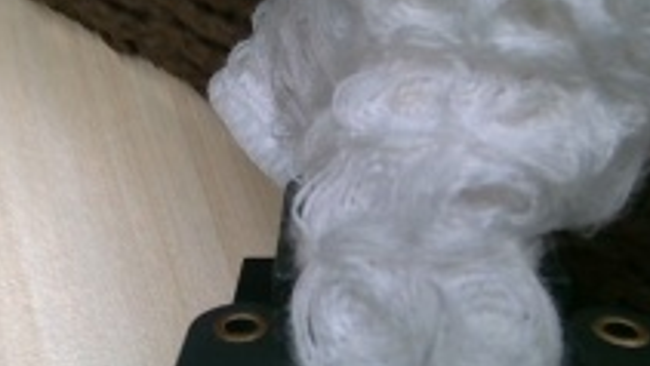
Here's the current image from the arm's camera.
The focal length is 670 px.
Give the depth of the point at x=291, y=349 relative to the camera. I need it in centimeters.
7.1cm.
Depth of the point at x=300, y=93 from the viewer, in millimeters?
81mm.
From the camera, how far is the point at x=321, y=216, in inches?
2.9in.
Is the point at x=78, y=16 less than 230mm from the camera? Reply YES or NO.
YES.
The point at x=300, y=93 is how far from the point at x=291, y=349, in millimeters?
30mm.
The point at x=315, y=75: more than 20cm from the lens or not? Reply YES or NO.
NO.
